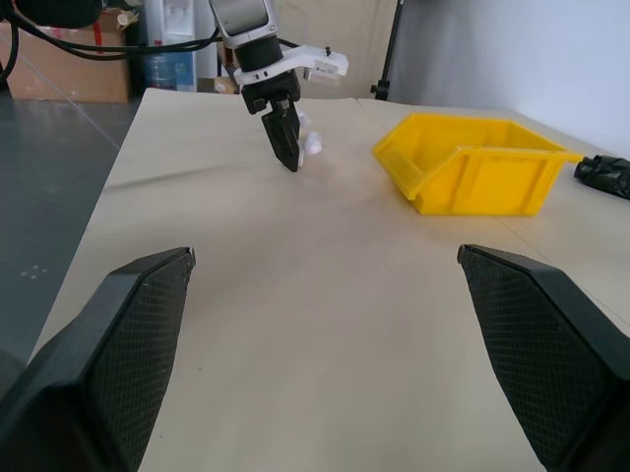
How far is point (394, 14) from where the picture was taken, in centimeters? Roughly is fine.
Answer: about 107 centimeters
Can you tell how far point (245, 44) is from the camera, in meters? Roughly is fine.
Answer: about 0.37 meters
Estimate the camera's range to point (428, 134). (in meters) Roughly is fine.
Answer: about 0.47 meters
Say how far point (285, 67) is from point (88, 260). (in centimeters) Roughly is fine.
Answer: about 26 centimeters
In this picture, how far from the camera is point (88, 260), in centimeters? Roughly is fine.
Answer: about 29 centimeters
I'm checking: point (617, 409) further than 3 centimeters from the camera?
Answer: yes
